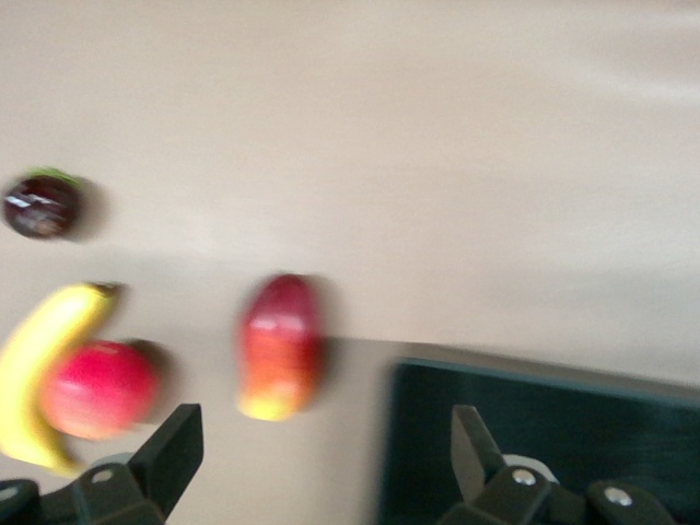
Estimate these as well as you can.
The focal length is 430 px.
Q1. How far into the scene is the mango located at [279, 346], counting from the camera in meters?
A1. Approx. 0.316 m.

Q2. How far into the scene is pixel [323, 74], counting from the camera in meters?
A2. Approx. 0.366 m.

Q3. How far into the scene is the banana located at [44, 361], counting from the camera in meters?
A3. Approx. 0.376 m.

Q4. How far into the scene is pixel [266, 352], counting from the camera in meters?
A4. Approx. 0.318 m.

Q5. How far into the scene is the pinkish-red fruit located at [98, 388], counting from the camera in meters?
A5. Approx. 0.335 m.

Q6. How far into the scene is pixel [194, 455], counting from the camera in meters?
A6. Approx. 0.144 m.

